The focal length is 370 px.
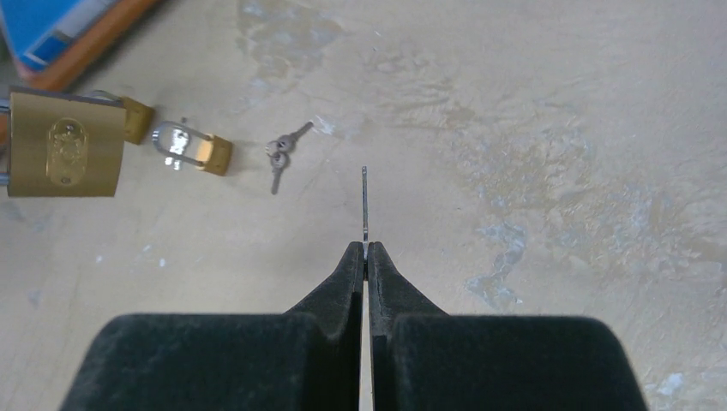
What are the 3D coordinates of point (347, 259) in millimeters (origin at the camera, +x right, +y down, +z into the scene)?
(-7, 16, 120)

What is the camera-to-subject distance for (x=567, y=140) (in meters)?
0.246

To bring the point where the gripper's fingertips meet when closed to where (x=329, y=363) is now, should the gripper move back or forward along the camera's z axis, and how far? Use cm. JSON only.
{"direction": "back", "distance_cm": 10.1}

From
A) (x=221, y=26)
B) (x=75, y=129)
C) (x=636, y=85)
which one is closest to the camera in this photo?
(x=75, y=129)

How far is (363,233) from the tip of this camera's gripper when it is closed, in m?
0.126

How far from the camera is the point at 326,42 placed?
0.301m

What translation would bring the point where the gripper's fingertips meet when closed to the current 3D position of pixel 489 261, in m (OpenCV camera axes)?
(0.082, 0.019, 0.101)

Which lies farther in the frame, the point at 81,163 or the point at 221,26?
the point at 221,26

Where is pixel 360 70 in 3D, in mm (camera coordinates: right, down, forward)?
(-8, -110, 290)

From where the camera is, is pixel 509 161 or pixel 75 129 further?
pixel 509 161

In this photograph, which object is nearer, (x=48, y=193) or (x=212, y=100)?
(x=48, y=193)

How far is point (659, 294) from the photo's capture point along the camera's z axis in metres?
0.223

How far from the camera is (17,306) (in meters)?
0.358

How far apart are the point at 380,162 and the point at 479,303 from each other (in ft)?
0.400

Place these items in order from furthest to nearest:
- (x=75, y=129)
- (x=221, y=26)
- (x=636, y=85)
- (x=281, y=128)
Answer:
(x=221, y=26)
(x=281, y=128)
(x=636, y=85)
(x=75, y=129)

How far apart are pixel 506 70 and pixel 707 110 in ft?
0.405

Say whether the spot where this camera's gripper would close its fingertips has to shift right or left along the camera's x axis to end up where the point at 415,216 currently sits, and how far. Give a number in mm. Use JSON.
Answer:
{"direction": "right", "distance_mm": 34}

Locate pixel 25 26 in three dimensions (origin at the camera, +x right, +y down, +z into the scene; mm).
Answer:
(-319, -171, 341)

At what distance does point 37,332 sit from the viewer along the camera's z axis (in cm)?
34.8

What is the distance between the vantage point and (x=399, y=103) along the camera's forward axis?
0.917ft

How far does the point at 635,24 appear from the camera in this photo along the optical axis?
24.3 centimetres

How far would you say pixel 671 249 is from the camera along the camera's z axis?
0.224m

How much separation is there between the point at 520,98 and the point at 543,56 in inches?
1.28

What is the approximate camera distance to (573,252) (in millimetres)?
238

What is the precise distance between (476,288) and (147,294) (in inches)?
10.82

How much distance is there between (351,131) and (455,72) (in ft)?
0.290

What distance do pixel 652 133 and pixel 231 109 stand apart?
1.023ft
